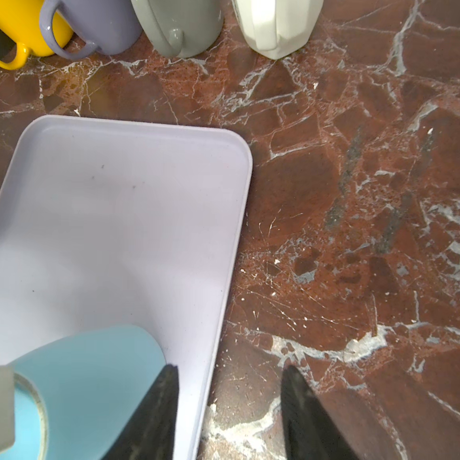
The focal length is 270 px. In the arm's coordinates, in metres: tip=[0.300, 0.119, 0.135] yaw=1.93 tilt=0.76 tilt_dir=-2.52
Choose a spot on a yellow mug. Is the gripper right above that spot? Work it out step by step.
Yellow mug: pixel (10, 4)
Going straight down, the gripper lands at: (262, 334)
Offset right in the picture ~ -0.234 m
Offset up in the picture ~ 0.301 m
Picture right, in the arm's axes = (cos(yaw), sin(yaw)) = (cos(1.93), sin(1.93)) = (-0.352, 0.936)
Picture up, in the arm's axes = (-sin(yaw), cos(yaw)) = (-0.936, -0.352)
Move = offset right * picture right + offset up * picture up = -0.234 * (-0.352, 0.936) + 0.301 * (-0.936, -0.352) = (-0.199, -0.325) m
New position = tip + move = (0.300, 0.119) + (-0.199, -0.325) = (0.101, -0.206) m
Distance to move = sqrt((-0.199)**2 + (-0.325)**2) = 0.381 m
Lined up (within 0.02 m)? 0.381 >= 0.02, so no
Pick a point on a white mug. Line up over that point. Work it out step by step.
White mug: pixel (276, 10)
Going straight down, the gripper lands at: (262, 334)
Offset right in the picture ~ 0.028 m
Offset up in the picture ~ 0.223 m
Picture right, in the arm's axes = (cos(yaw), sin(yaw)) = (cos(1.93), sin(1.93)) = (-0.352, 0.936)
Picture up, in the arm's axes = (-sin(yaw), cos(yaw)) = (-0.936, -0.352)
Move = offset right * picture right + offset up * picture up = 0.028 * (-0.352, 0.936) + 0.223 * (-0.936, -0.352) = (-0.219, -0.052) m
New position = tip + move = (0.300, 0.119) + (-0.219, -0.052) = (0.081, 0.067) m
Distance to move = sqrt((-0.219)**2 + (-0.052)**2) = 0.225 m
Lined up before moving (within 0.02 m)? 0.225 >= 0.02, so no
